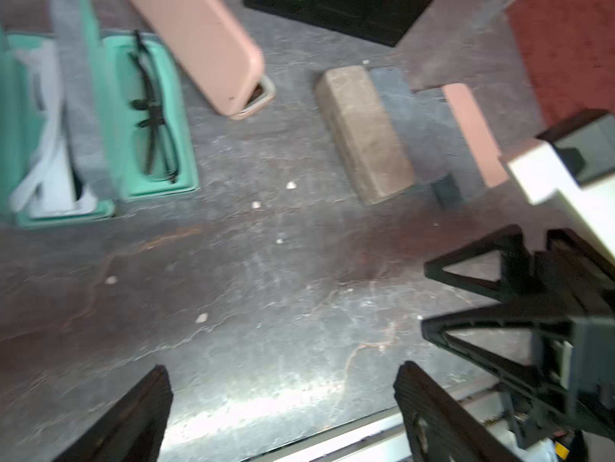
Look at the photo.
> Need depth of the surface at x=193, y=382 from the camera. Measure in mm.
211 mm
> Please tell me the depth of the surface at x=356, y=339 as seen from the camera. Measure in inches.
11.3 in
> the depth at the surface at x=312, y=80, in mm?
345 mm
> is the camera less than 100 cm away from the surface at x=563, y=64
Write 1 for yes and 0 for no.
1
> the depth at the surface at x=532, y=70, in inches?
26.1 in
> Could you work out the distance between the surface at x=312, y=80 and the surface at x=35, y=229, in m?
0.330 m
